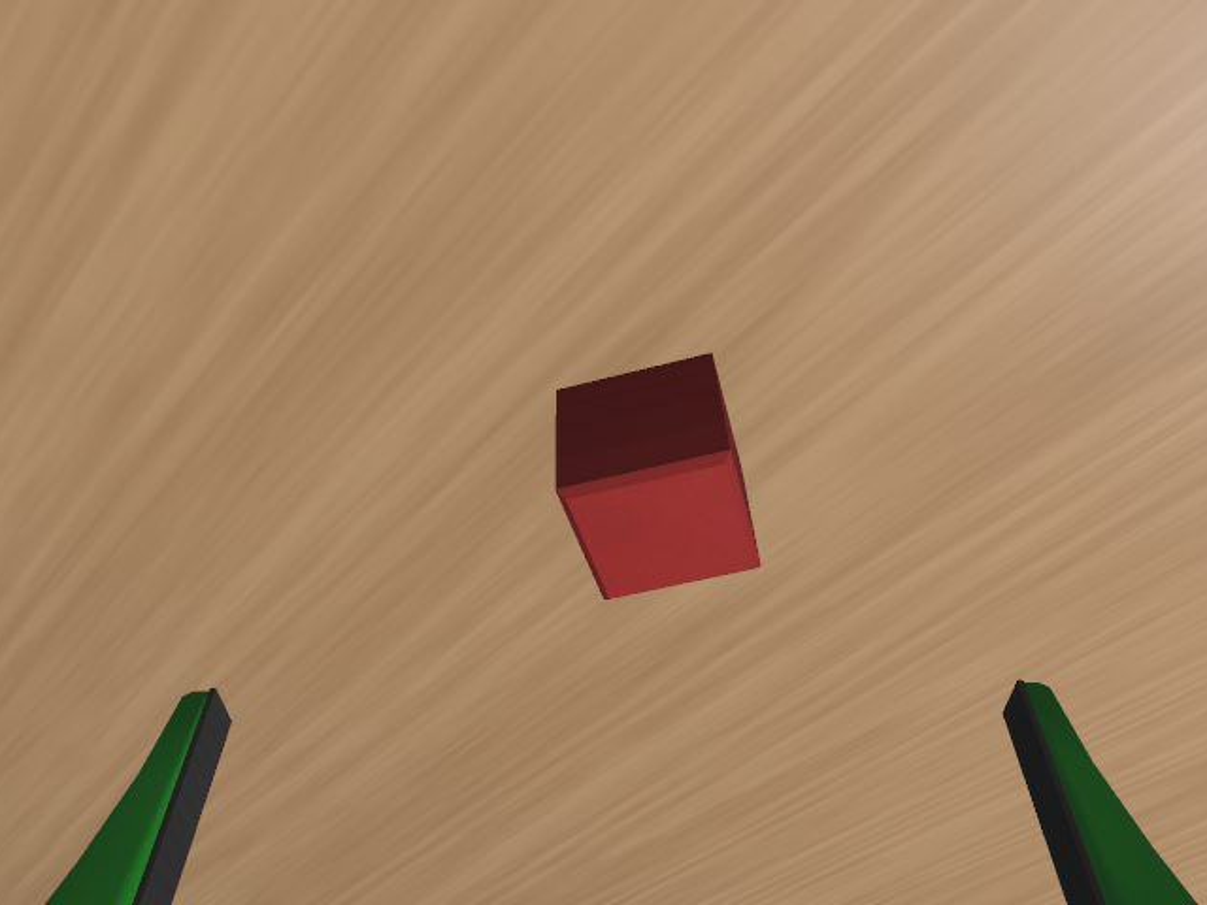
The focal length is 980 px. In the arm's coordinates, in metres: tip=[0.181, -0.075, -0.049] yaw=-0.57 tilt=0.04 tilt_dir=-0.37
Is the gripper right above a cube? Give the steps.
Cube: at (653, 477)
Where the gripper would land: (610, 494)
Gap right in the image ≈ 0.006 m
Gap up in the image ≈ 0.003 m
Image right, in the arm's axes = (cos(yaw), sin(yaw)) = (cos(-0.57), sin(-0.57)) = (0.842, -0.540)
Image up, in the arm's axes = (-sin(yaw), cos(yaw)) = (0.540, 0.842)
Move = gap right · image right + gap up · image up = 0.006 · (0.842, -0.540) + 0.003 · (0.540, 0.842) = (0.007, -0.001) m
Goal = tip + move = (0.181, -0.075) + (0.007, -0.001) = (0.188, -0.076) m
Distance to move = √(0.007² + (-0.001)²) = 0.007 m
Lined up (within 0.02 m)? 0.007 < 0.02, so yes
